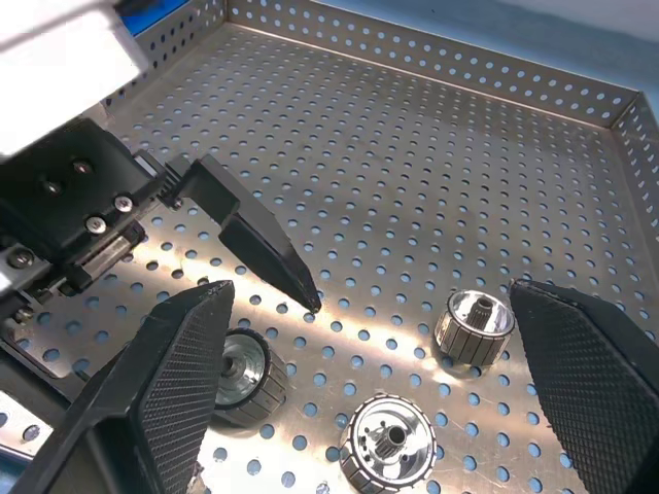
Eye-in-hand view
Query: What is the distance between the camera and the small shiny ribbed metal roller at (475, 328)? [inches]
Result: About 8.9 inches from the camera.
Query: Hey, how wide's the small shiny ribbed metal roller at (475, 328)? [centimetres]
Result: Around 3.7 centimetres, I'd say.
